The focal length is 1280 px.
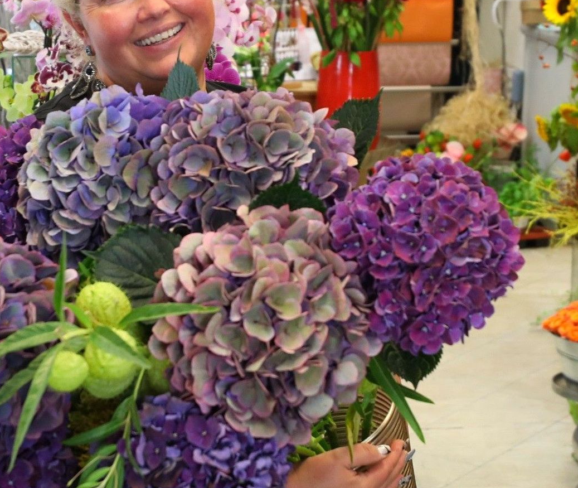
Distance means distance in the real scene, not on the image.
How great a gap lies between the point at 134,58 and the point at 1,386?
0.66 meters

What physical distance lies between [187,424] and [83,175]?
0.25m

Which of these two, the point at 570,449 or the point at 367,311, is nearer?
the point at 367,311

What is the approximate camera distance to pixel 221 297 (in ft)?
3.06

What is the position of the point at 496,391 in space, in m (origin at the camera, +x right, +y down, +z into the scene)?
(0.70, 0.50, 4.44)

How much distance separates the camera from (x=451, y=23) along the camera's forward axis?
718cm

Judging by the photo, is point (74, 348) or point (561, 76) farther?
point (561, 76)

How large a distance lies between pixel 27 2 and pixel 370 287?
1585 mm

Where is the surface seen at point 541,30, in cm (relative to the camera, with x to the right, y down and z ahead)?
(122, -103, 621)

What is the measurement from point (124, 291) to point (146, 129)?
150mm

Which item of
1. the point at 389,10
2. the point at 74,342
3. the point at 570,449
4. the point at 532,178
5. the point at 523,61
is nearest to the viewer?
the point at 74,342

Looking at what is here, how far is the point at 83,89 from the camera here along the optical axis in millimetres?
1557

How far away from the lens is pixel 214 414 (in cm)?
93

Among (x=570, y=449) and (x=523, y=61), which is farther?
(x=523, y=61)

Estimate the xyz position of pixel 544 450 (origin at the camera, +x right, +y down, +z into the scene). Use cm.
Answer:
(76, 61, 396)

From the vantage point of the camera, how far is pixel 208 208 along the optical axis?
1.05 m

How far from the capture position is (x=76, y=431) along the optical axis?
995 mm

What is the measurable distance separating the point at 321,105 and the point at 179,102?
13.6ft

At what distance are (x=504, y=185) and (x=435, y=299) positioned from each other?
5650mm

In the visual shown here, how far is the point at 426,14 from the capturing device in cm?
712

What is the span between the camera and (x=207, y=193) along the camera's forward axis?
105 centimetres

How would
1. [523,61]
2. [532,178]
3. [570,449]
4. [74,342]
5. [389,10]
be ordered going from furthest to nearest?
[523,61]
[532,178]
[389,10]
[570,449]
[74,342]

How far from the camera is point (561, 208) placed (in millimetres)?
4316
